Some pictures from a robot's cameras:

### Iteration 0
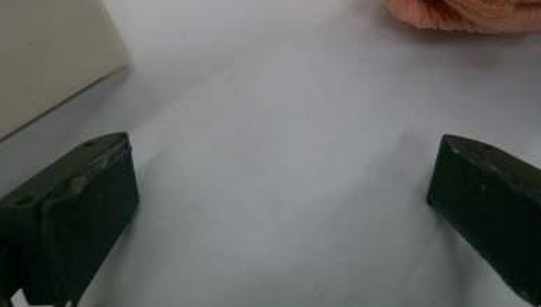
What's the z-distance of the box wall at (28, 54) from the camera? Approx. 0.083 metres
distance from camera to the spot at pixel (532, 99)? Approx. 0.116 metres
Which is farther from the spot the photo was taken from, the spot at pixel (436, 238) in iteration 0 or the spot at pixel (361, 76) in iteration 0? The spot at pixel (361, 76) in iteration 0

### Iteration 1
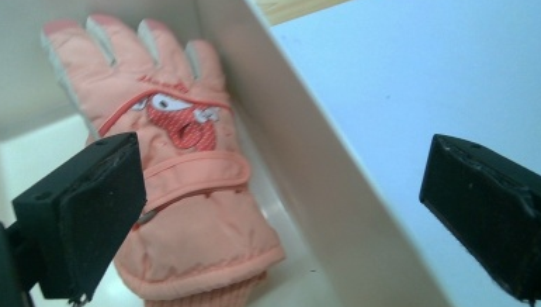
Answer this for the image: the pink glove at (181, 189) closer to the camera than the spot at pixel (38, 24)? Yes
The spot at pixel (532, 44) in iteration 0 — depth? Approx. 0.127 metres
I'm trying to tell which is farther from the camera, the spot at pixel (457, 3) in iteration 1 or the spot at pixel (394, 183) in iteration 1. The spot at pixel (457, 3) in iteration 1
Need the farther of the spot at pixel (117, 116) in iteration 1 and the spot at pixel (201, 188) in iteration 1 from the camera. The spot at pixel (117, 116) in iteration 1
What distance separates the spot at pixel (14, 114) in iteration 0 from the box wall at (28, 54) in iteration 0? Approx. 0.018 metres
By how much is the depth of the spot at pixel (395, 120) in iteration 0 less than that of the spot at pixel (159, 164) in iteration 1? 0.058 metres
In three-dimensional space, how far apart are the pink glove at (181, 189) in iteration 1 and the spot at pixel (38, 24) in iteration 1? Approx. 0.179 metres
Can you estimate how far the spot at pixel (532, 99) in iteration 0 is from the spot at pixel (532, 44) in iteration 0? Approx. 0.028 metres
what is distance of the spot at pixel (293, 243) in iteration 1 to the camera Approx. 0.238 metres
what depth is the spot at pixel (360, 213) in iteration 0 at Approx. 0.095 metres
